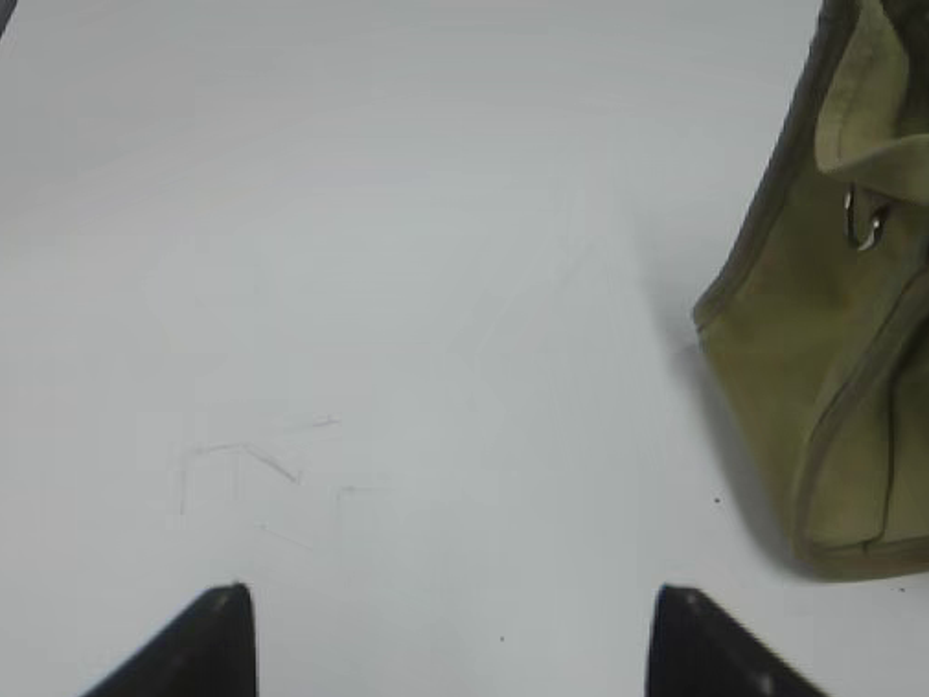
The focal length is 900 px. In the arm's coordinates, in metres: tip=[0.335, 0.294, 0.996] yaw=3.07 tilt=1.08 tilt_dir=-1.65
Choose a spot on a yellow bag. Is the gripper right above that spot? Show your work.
Yellow bag: pixel (872, 368)
Going straight down, the gripper lands: below the image
Error right in the image ≈ 0.129 m
Error up in the image ≈ 0.138 m
Image right, in the arm's axes = (cos(yaw), sin(yaw)) = (cos(3.07), sin(3.07)) = (-0.997, 0.072)
Image up, in the arm's axes = (-sin(yaw), cos(yaw)) = (-0.072, -0.997)
Move = error right × image right + error up × image up = 0.129 × (-0.997, 0.072) + 0.138 × (-0.072, -0.997) = (-0.139, -0.128) m
Target = tip + move = (0.335, 0.294) + (-0.139, -0.128) = (0.196, 0.166) m
Distance to move = √((-0.139)² + (-0.128)²) = 0.189 m
Lined up (within 0.02 m)? 0.189 ≥ 0.02, so no
